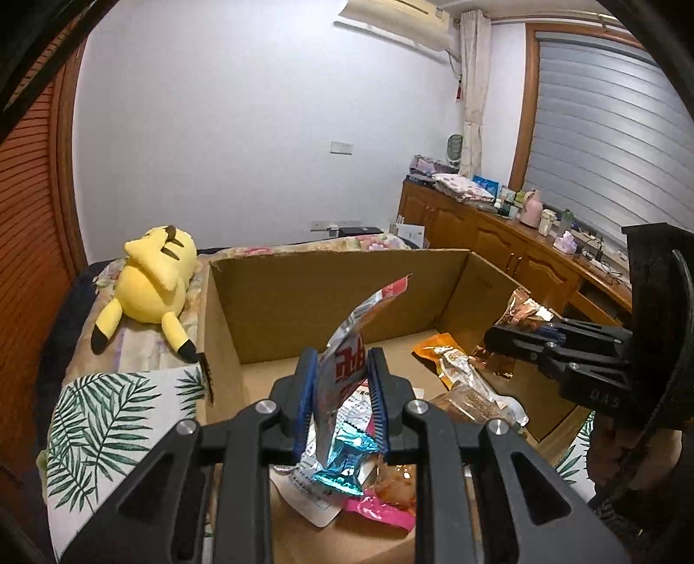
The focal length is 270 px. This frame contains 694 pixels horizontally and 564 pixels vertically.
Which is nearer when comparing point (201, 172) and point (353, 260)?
point (353, 260)

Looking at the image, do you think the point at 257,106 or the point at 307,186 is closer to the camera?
the point at 257,106

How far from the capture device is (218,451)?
0.209 ft

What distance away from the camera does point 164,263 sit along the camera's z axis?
621mm

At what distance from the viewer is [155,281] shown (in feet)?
1.897

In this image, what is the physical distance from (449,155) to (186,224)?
2219 mm

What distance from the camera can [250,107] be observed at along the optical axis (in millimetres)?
1349

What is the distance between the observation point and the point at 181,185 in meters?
1.427

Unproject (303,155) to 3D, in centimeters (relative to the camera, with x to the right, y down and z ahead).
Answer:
(-29.0, -92.6, 168.7)

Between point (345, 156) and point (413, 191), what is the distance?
2.035ft

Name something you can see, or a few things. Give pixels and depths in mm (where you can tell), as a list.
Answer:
- yellow plush toy (152, 278): 574 mm
- open cardboard box (338, 295): 270 mm
- wooden sideboard (499, 243): 1360 mm
- leaf-print bedcover (104, 421)
- red-and-white snack bag (356, 343): 106 mm

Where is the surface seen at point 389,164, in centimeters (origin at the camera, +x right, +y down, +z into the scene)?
(36.4, -100.0, 197.8)

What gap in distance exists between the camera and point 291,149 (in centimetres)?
162.4

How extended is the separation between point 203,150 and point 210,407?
179.5 cm

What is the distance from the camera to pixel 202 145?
135.6cm

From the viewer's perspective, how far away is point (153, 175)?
1300 millimetres

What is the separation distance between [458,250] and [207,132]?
171.7cm

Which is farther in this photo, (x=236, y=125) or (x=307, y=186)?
(x=307, y=186)
